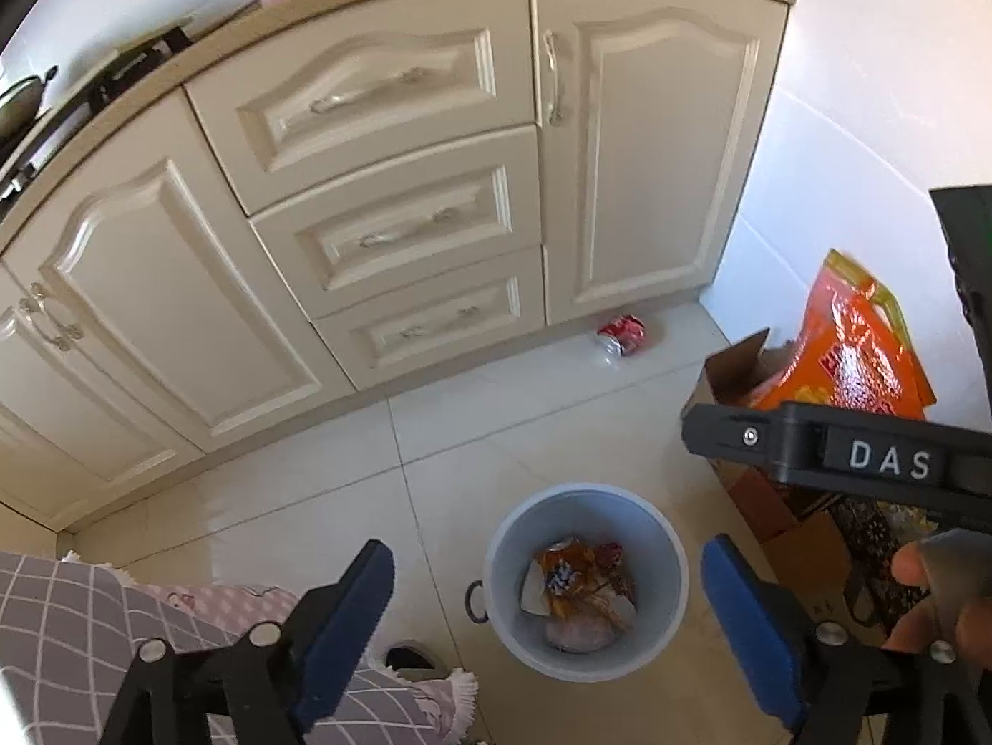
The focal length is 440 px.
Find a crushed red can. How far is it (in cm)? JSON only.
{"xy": [623, 332], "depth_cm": 92.1}
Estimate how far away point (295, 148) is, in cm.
38.6
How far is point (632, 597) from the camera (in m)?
0.67
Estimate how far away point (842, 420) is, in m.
0.09
